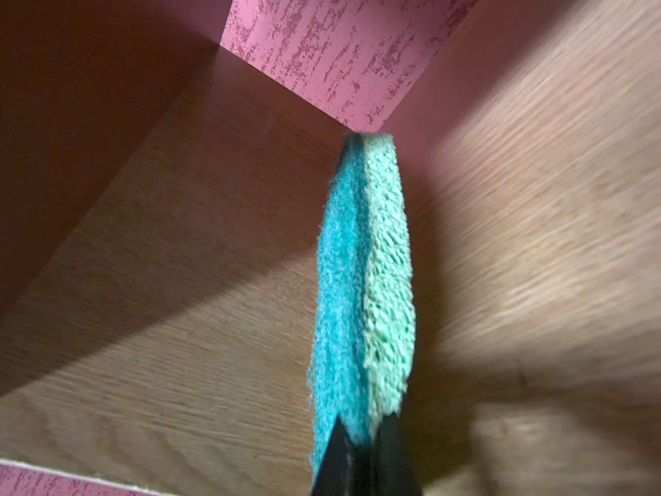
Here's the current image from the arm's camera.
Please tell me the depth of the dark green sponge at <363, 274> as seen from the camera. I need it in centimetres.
about 10.0 centimetres
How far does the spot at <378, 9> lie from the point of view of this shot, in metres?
about 0.372 metres
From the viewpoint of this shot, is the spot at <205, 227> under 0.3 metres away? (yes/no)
yes
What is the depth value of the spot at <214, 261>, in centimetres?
about 19.9 centimetres
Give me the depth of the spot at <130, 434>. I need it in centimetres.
about 15.2 centimetres
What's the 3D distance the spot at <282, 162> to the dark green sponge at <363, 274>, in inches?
about 6.7 inches
